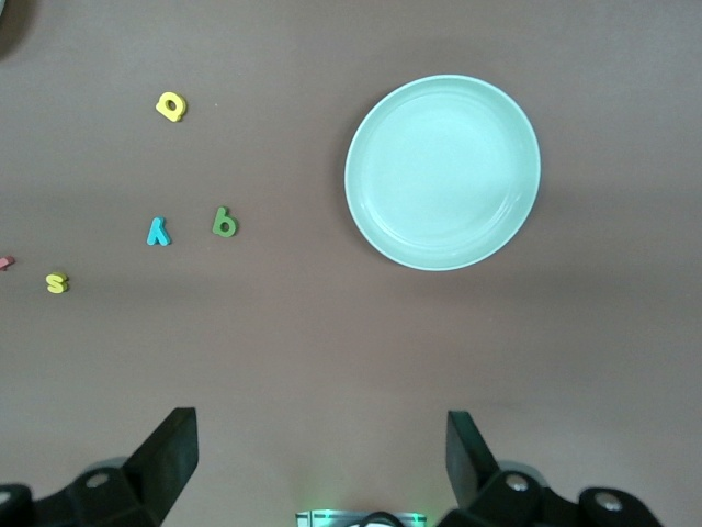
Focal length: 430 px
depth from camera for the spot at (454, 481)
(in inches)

The depth is 5.3 inches.

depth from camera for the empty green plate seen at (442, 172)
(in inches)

The depth is 17.8 inches.

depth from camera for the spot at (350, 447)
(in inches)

The depth is 23.4 inches.

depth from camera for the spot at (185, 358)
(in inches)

The depth is 21.6 inches.

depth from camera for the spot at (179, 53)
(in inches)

The depth is 16.6 inches.

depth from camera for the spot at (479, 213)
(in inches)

The depth is 18.3 inches.

